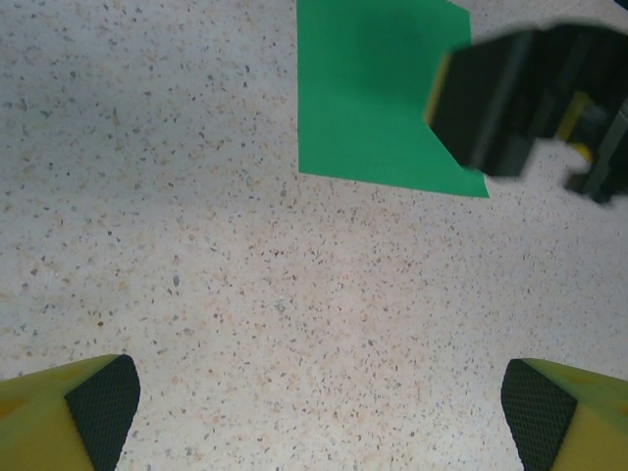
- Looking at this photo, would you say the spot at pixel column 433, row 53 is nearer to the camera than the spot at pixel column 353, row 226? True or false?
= false
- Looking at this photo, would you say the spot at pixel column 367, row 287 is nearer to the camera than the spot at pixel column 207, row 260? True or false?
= false
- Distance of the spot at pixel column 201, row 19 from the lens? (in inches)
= 9.3
